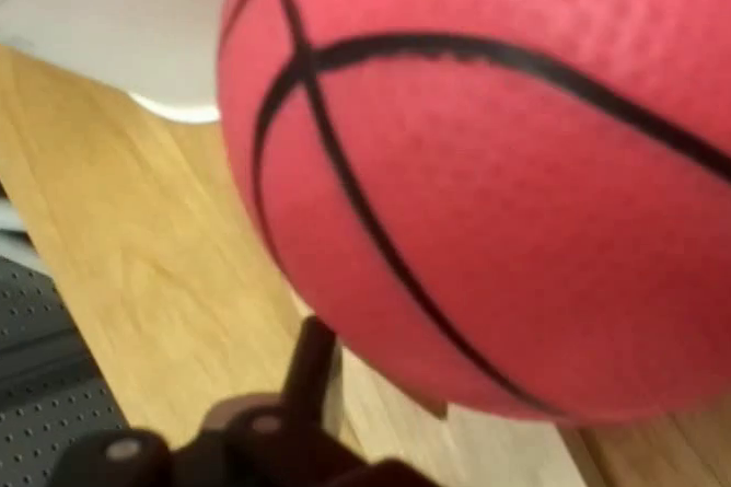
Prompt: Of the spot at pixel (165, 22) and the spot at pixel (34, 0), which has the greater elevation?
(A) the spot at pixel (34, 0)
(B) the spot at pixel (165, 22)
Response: (A) the spot at pixel (34, 0)

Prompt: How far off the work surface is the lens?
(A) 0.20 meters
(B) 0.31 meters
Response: (A) 0.20 meters

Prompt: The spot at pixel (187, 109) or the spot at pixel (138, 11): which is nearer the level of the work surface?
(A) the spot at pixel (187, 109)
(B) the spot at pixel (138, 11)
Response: (A) the spot at pixel (187, 109)

